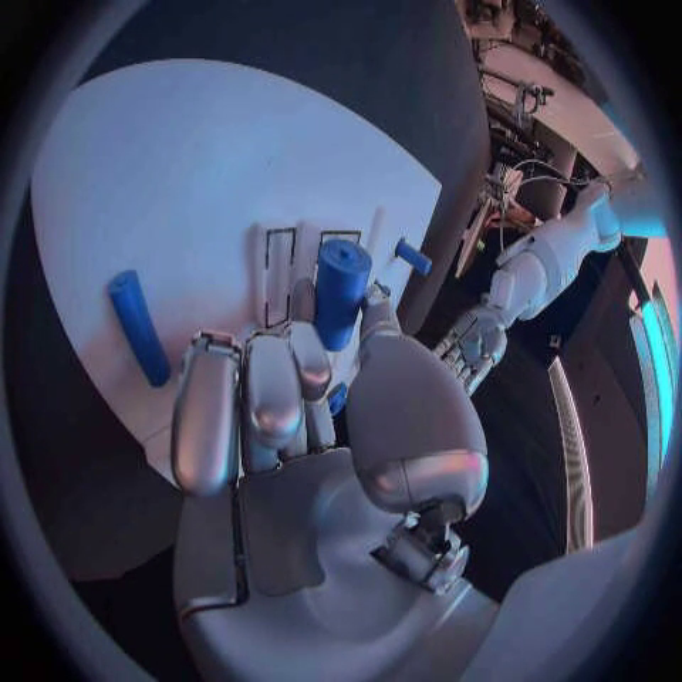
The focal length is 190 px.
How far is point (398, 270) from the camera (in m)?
0.260
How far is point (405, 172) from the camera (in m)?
0.162
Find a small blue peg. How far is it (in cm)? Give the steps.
Position in the image: (412, 257)
Opposite edges: (397, 245), (429, 270)
Span in pixels = sqrt((429 - 397)**2 + (270 - 245)**2) = 41 px
Physical span ~ 4.5 cm
Depth = focal length * physical span / span in pixels = 190 * 4.5 / 41 = 20.9 cm
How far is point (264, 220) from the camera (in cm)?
9.8
